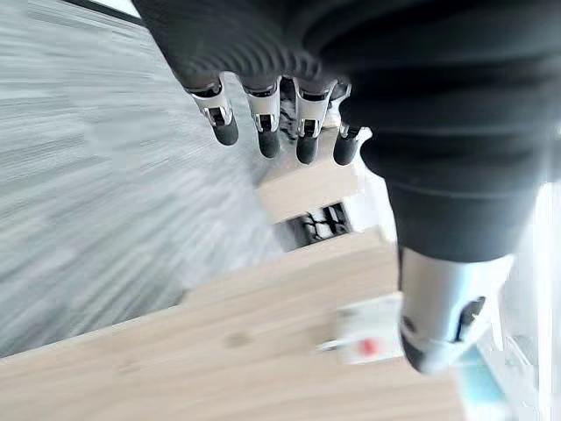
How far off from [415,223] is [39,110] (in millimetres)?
1150

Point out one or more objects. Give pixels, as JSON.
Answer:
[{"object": "white latch", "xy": [369, 339]}]

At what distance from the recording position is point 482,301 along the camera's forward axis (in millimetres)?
71

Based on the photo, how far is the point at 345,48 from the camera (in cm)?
5.3

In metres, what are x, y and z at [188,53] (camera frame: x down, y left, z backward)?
(-0.049, 0.028, -0.079)

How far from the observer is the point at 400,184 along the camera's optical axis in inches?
2.43

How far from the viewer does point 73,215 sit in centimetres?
82.1

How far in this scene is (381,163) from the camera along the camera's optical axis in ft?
0.207

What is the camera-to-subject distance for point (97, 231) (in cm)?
87.5

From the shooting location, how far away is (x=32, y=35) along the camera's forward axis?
88.3 cm

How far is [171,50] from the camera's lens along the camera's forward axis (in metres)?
0.081

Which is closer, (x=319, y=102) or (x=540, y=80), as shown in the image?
(x=540, y=80)

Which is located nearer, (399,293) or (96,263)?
(399,293)

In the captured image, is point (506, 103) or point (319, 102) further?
point (319, 102)

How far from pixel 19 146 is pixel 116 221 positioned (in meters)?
0.316

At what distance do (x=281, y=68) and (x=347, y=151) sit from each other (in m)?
0.105

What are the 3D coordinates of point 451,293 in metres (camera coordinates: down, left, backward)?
(0.017, -0.042, -0.070)

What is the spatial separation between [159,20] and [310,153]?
0.130 meters
